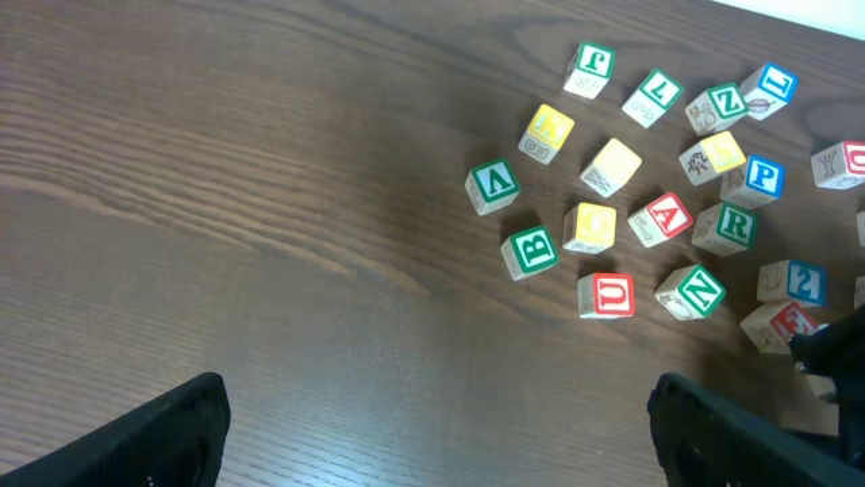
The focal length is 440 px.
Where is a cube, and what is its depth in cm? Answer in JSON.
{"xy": [658, 92], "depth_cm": 36.4}
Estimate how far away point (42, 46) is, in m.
0.361
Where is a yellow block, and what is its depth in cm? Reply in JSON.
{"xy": [550, 126], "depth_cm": 34.7}
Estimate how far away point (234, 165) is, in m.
0.350
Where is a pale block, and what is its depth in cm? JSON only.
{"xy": [491, 181], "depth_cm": 33.1}
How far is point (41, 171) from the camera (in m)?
0.336
